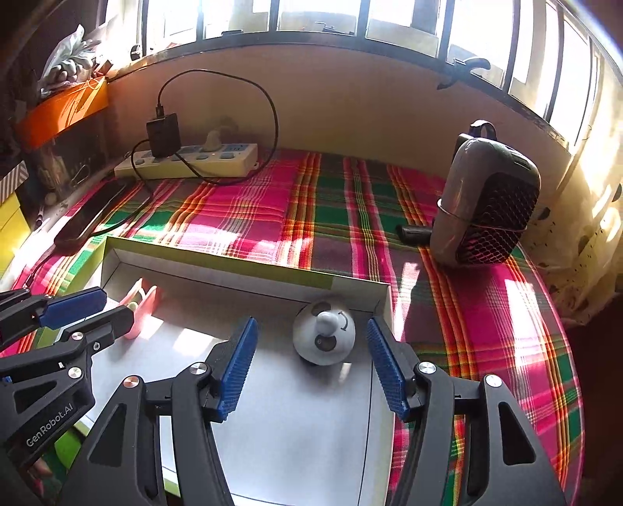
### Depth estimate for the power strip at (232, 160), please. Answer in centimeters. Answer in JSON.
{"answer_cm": 29.2}

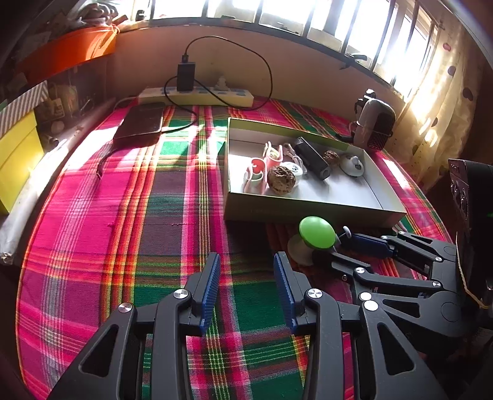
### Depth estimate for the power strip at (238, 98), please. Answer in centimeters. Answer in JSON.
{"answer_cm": 36.2}

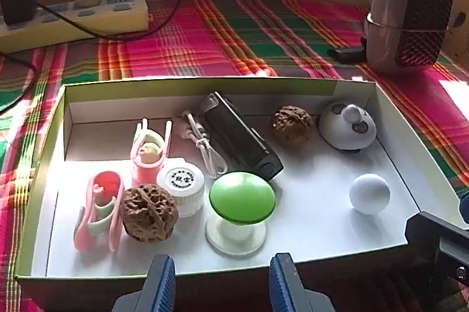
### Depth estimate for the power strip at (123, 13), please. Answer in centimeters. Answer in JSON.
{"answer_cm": 35.3}

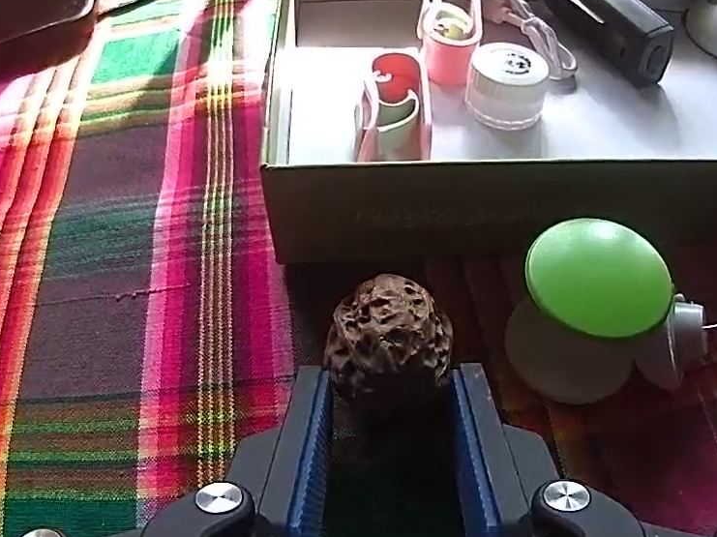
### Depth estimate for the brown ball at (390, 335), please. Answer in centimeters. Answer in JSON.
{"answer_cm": 11.5}

